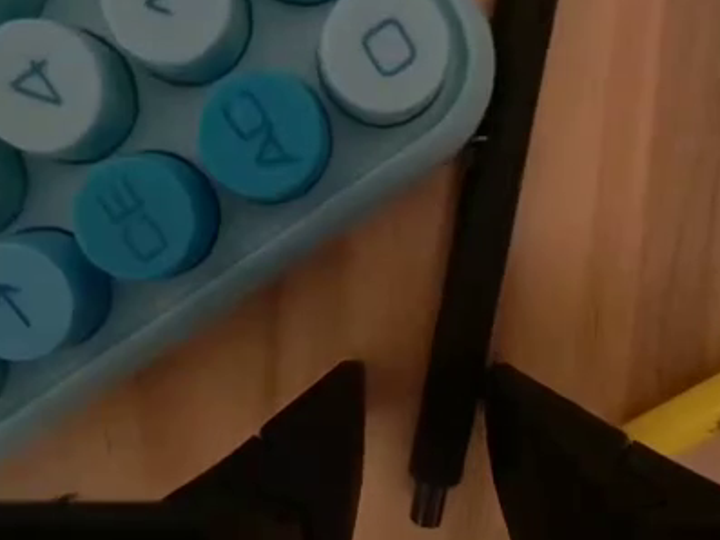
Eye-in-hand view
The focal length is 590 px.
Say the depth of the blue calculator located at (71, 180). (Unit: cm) 7.6 cm
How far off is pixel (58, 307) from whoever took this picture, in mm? 72 mm
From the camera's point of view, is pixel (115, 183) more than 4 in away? Nope
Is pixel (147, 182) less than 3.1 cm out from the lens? Nope
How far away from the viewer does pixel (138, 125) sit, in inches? 3.0 in
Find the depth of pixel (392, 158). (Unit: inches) 3.0 in
